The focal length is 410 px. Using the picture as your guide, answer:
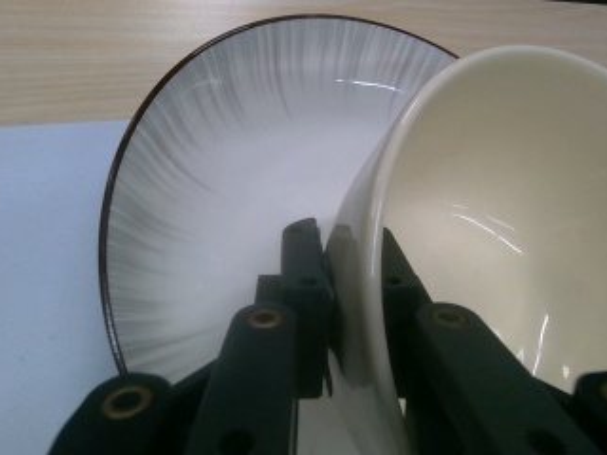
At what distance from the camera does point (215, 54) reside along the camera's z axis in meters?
0.13

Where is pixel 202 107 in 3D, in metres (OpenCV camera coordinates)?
(-0.033, -0.039, 0.131)

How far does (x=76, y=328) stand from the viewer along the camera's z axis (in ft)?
0.38

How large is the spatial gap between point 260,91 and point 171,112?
0.04 meters

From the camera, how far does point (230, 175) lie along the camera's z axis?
0.14 meters

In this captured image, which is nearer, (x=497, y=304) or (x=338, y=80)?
(x=497, y=304)

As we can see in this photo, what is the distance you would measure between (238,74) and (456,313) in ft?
0.35

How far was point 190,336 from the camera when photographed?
114mm

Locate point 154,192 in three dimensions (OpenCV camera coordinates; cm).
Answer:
(-4.3, -1.0, 11.8)

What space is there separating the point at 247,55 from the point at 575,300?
0.13 meters

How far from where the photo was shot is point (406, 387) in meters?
0.07

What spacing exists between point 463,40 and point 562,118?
18.6 centimetres

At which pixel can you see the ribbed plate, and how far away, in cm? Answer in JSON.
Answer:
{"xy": [215, 179], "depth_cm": 13.6}

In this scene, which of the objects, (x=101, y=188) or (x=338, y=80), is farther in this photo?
(x=338, y=80)

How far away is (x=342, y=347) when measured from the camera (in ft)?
0.26

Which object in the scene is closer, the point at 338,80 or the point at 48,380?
the point at 48,380

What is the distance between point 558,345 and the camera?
0.13 meters

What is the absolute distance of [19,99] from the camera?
15.9cm

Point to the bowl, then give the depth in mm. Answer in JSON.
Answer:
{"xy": [547, 228], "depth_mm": 130}
